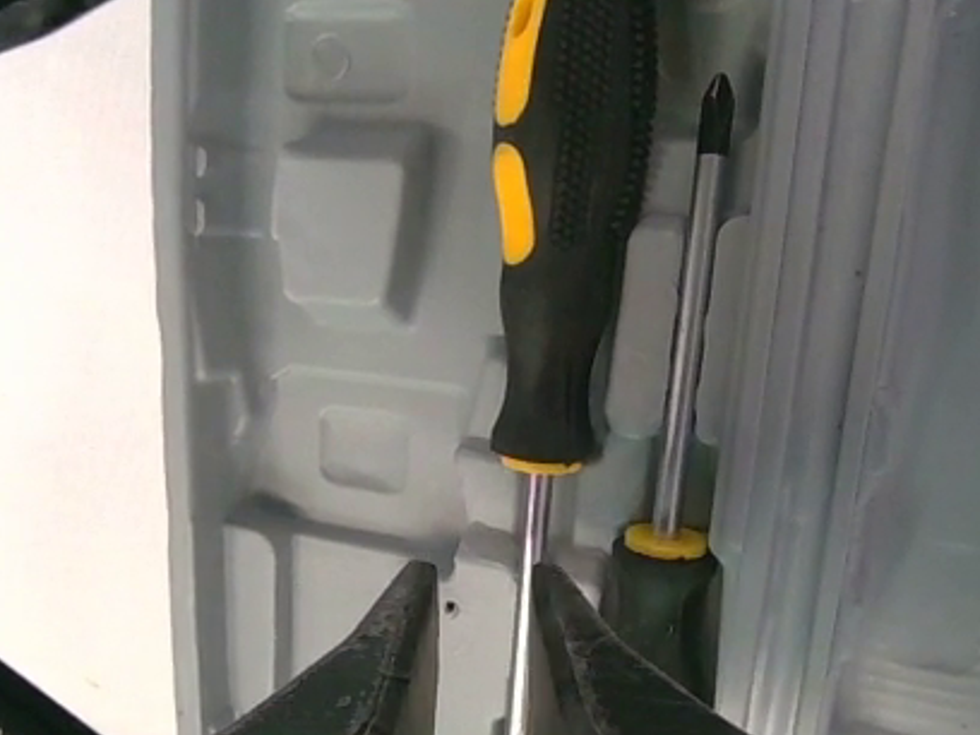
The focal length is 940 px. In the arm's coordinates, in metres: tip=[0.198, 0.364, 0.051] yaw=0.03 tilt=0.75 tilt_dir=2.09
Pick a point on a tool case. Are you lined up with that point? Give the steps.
Tool case: pixel (973, 503)
Going straight down, the gripper lands at: (535, 534)
Error right in the image ≈ 0.071 m
Error up in the image ≈ 0.010 m
Image right, in the arm's axes = (cos(yaw), sin(yaw)) = (cos(0.03), sin(0.03)) = (1.000, 0.030)
Image up, in the arm's axes = (-sin(yaw), cos(yaw)) = (-0.030, 1.000)
Move = error right × image right + error up × image up = 0.071 × (1.000, 0.030) + 0.010 × (-0.030, 1.000) = (0.071, 0.012) m
New position = tip + move = (0.198, 0.364) + (0.071, 0.012) = (0.269, 0.376) m
Length of the move = √(0.071² + 0.012²) = 0.072 m
Lined up (within 0.02 m)? 0.072 ≥ 0.02, so no
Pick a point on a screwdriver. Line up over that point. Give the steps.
Screwdriver: pixel (577, 54)
Going straight down, the gripper lands at: (535, 534)
Error right in the image ≈ 0.008 m
Error up in the image ≈ 0.079 m
Image right, in the arm's axes = (cos(yaw), sin(yaw)) = (cos(0.03), sin(0.03)) = (1.000, 0.030)
Image up, in the arm's axes = (-sin(yaw), cos(yaw)) = (-0.030, 1.000)
Move = error right × image right + error up × image up = 0.008 × (1.000, 0.030) + 0.079 × (-0.030, 1.000) = (0.006, 0.079) m
New position = tip + move = (0.198, 0.364) + (0.006, 0.079) = (0.204, 0.443) m
Length of the move = √(0.006² + 0.079²) = 0.079 m
Lined up before moving (within 0.02 m)? 0.079 ≥ 0.02, so no
